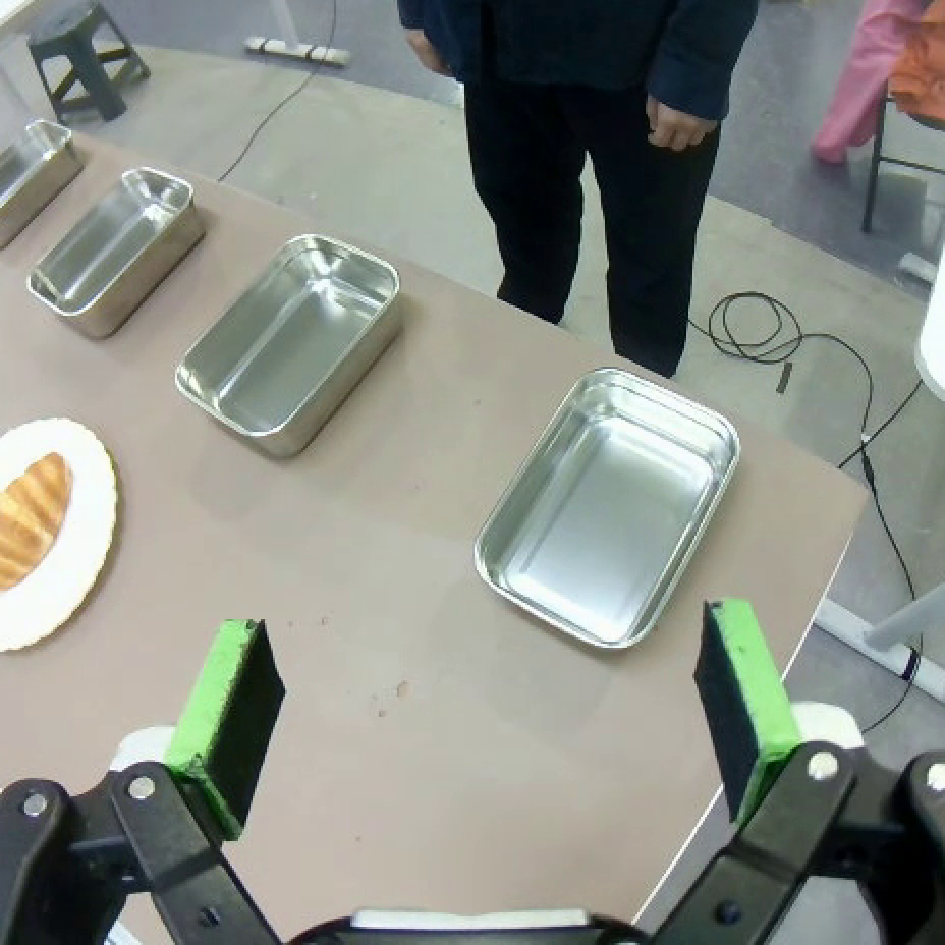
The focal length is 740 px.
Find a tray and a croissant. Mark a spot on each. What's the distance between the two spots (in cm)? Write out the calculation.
Tray: at (607, 504), depth ≈ 53.3 cm
Croissant: at (23, 524), depth ≈ 55.3 cm
Difference in the image plane ≈ 48.5 cm
Depth difference = 55.3 − 53.3 = 2.0 cm
Straight-line distance = √(difference in the image plane² + depth difference²) = √(48.5² + 2.0²) = 48.5 cm
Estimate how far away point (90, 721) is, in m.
0.512
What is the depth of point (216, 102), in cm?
234.1
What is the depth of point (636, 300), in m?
1.262
